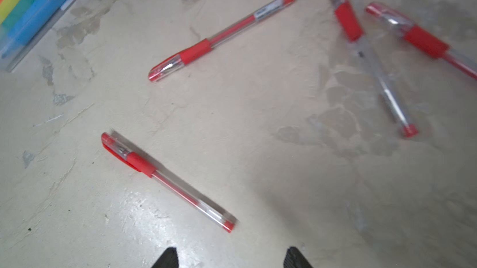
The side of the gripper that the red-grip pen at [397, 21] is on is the right.
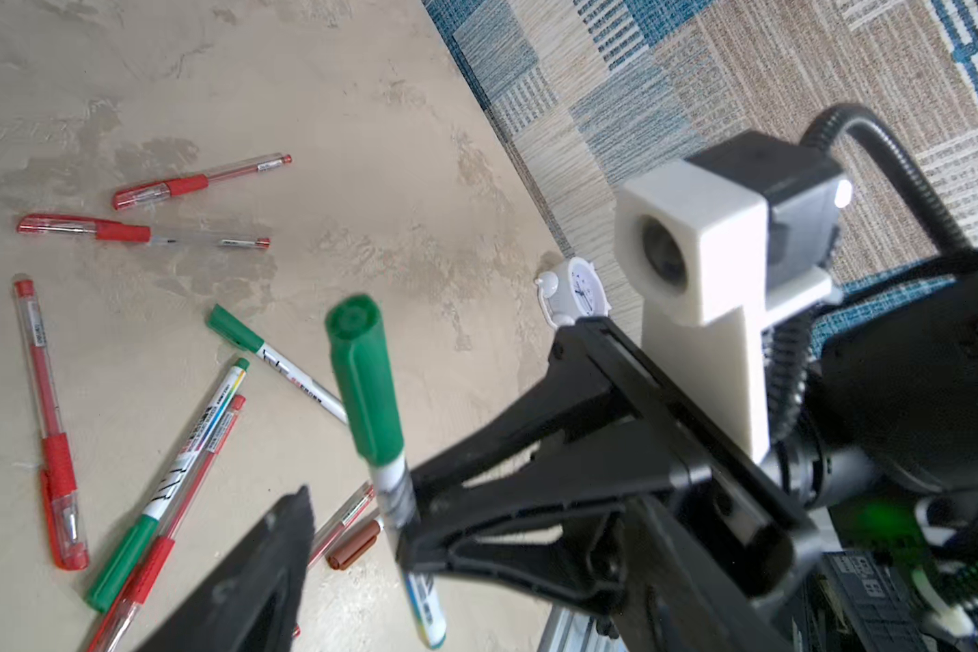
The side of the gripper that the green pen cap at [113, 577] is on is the left.
